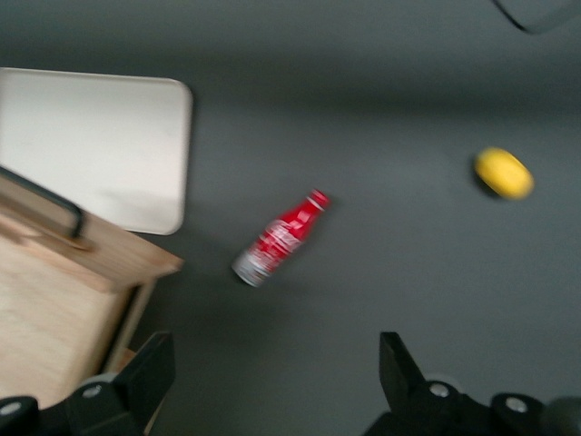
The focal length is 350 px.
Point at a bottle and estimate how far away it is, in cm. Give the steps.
Position in the image: (287, 232)
Opposite edges: (241, 278), (324, 195)
Size in the image = √((324 − 241)² + (278 − 195)²) = 117 px
Real size ≈ 19.5 cm
Depth = focal length × real size ÷ size in the image = 350 × 19.5 ÷ 117 = 58.3 cm
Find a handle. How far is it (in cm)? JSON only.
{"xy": [55, 199], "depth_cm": 32.6}
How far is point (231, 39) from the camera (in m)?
0.587
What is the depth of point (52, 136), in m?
0.628
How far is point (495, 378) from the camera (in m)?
0.585
